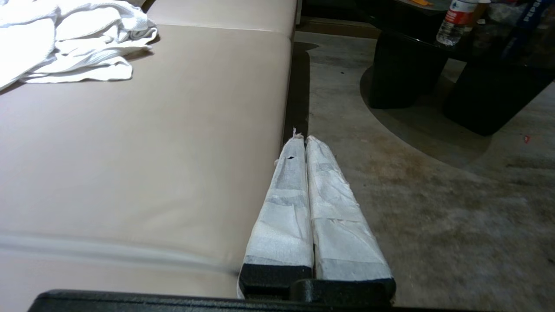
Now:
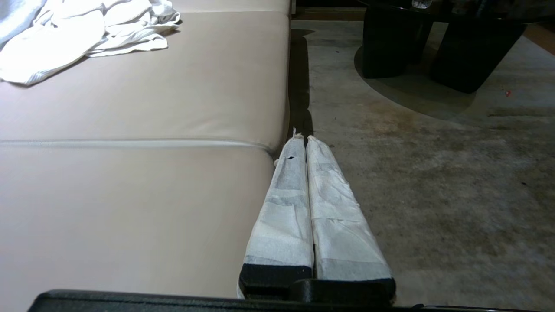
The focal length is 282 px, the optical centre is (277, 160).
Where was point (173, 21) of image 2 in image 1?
[148, 37]
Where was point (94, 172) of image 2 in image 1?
out of view
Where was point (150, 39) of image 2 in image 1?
[111, 63]
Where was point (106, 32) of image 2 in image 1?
[56, 48]
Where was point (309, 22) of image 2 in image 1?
[313, 35]
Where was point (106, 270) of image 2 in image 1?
out of view
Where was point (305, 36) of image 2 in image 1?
[308, 51]
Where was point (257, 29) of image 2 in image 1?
[251, 57]
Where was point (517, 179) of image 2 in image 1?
[542, 253]
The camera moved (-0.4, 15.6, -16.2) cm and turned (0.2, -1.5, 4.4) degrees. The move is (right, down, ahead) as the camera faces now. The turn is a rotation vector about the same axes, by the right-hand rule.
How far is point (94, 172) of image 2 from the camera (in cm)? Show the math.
In image 1: out of view, so can't triangulate
Depth by eye ≈ 43.8 cm
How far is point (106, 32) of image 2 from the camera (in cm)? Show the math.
In image 1: (56, 48)
Lens distortion: small
Without the rotation = (56, 48) rotated by (-0.2, 1.5, -4.4) degrees = (60, 68)
Shift in x = 60 − 106 = -46 px
Pixels from centre = 60 − 277 = -217 px
Depth = (focal length × move right − pixels from centre × move ahead) ÷ shift = (282 × (-0.4) − (-217) × (-16.2)) ÷ (-46) = (-112.8 − 3515.4) ÷ (-46) = -3628.2 ÷ (-46) = 78.9 cm
